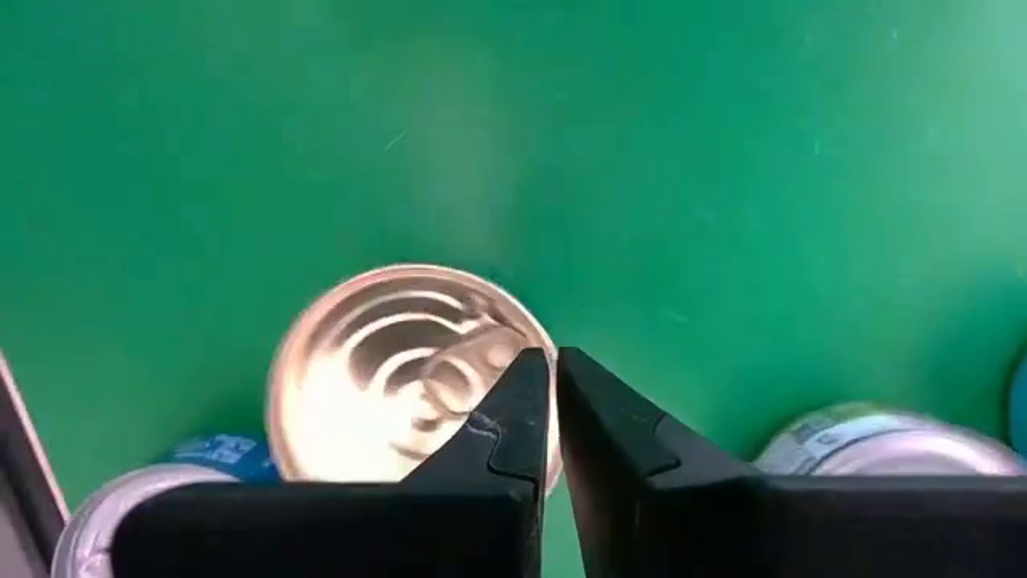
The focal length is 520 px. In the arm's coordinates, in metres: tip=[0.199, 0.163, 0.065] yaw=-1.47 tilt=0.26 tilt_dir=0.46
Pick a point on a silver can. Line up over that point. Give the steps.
Silver can: pixel (854, 439)
Where the gripper would land: (562, 317)
Offset right in the image ≈ 0.091 m
Offset up in the image ≈ -0.032 m
Image right, in the arm's axes = (cos(yaw), sin(yaw)) = (cos(-1.47), sin(-1.47)) = (0.101, -0.995)
Image up, in the arm's axes = (-sin(yaw), cos(yaw)) = (0.995, 0.101)
Move = offset right · image right + offset up · image up = 0.091 · (0.101, -0.995) + (-0.032) · (0.995, 0.101) = (-0.023, -0.094) m
Goal = tip + move = (0.199, 0.163) + (-0.023, -0.094) = (0.176, 0.069) m
Length of the move = √((-0.023)² + (-0.094)²) = 0.097 m
Already lined up (within 0.02 m)? 0.097 ≥ 0.02, so no
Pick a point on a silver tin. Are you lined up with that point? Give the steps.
Silver tin: pixel (84, 546)
Where the gripper would land: (562, 317)
Offset right in the image ≈ -0.153 m
Offset up in the image ≈ -0.071 m
Image right, in the arm's axes = (cos(yaw), sin(yaw)) = (cos(-1.47), sin(-1.47)) = (0.101, -0.995)
Image up, in the arm's axes = (-sin(yaw), cos(yaw)) = (0.995, 0.101)
Move = offset right · image right + offset up · image up = -0.153 · (0.101, -0.995) + (-0.071) · (0.995, 0.101) = (-0.086, 0.145) m
Goal = tip + move = (0.199, 0.163) + (-0.086, 0.145) = (0.113, 0.308) m
Length of the move = √((-0.086)² + 0.145²) = 0.169 m
Lined up (within 0.02 m)? 0.169 ≥ 0.02, so no
